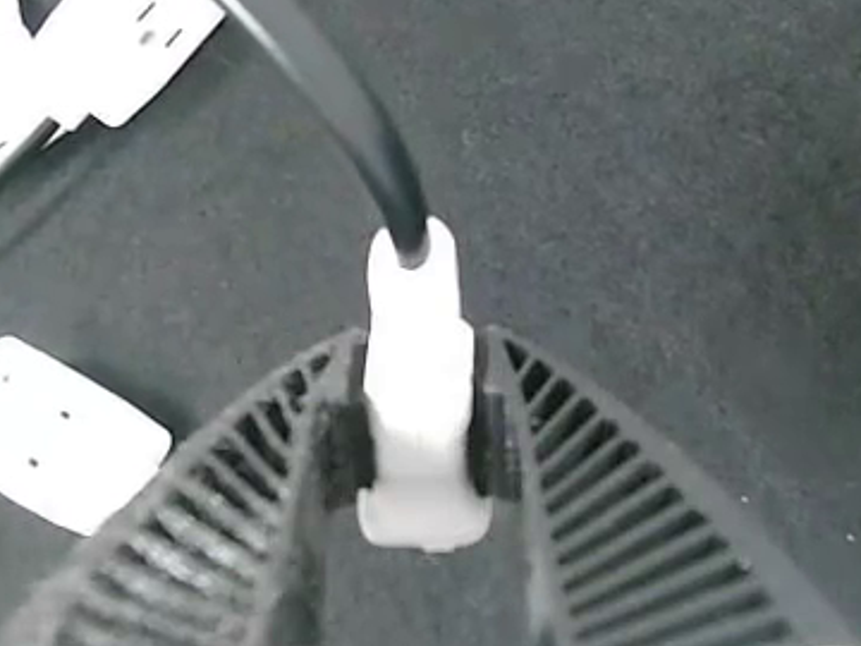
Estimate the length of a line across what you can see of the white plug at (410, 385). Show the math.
Real size ~ 1.3 cm
Edges: (364, 385), (474, 385)
Apparent size = 474 - 364 = 110 px
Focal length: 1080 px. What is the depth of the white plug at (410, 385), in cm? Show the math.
Distance from the camera = focal length * real size / apparent size = 1080 * 1.3 / 110 = 12.8 cm
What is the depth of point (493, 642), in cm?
20.5
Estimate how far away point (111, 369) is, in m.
0.260
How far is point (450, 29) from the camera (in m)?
0.268
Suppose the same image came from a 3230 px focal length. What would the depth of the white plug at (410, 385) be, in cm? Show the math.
Distance from the camera = focal length * real size / apparent size = 3230 * 1.3 / 110 = 38.2 cm
